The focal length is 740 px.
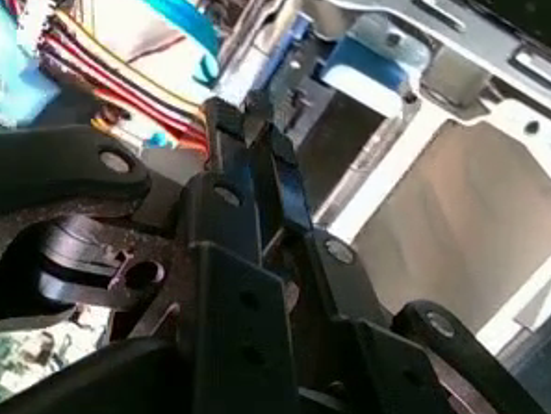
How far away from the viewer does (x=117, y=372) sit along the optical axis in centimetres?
8.0

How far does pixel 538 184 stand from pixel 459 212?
0.05 metres

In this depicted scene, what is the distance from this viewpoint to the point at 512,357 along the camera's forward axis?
17.3 centimetres

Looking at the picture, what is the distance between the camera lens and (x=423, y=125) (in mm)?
167

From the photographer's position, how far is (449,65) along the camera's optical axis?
6.45 inches

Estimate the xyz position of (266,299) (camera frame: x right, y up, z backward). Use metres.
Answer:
(-0.001, -0.012, -0.096)

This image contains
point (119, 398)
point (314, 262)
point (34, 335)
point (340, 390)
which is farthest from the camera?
point (34, 335)

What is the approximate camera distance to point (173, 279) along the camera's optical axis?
102 millimetres

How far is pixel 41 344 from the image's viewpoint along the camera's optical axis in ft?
1.20

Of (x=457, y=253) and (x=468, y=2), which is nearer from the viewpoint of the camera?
(x=468, y=2)

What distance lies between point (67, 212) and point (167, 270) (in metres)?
0.02

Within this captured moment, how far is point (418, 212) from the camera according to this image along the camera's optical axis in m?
0.30

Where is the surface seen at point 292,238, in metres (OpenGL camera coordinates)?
(0.003, -0.006, -0.132)

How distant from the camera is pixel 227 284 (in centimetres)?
9.4

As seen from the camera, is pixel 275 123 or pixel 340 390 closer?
pixel 340 390

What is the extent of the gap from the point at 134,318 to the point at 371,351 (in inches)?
1.46

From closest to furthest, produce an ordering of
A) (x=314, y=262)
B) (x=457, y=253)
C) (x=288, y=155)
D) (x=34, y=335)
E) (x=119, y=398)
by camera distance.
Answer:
(x=119, y=398), (x=314, y=262), (x=288, y=155), (x=457, y=253), (x=34, y=335)

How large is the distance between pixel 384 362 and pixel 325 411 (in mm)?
11

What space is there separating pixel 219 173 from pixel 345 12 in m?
0.05

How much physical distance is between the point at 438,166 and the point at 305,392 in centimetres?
22.4

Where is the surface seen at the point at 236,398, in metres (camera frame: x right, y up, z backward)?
(-0.004, -0.020, -0.076)

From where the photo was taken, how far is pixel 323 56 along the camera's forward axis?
0.527 ft

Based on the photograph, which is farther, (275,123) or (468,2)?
(275,123)
